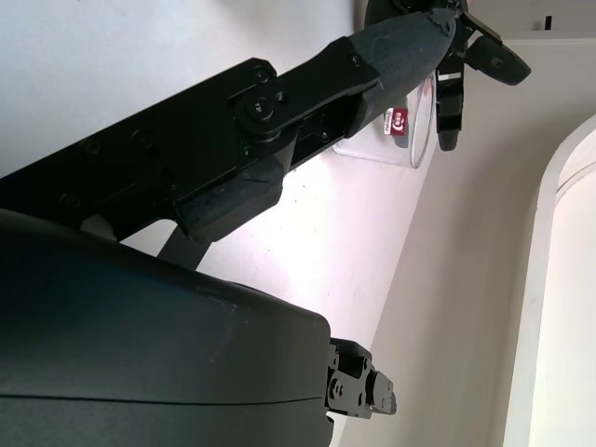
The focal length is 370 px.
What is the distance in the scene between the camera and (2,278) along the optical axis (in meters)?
0.046

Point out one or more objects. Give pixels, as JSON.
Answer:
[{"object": "small red label", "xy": [398, 121]}]
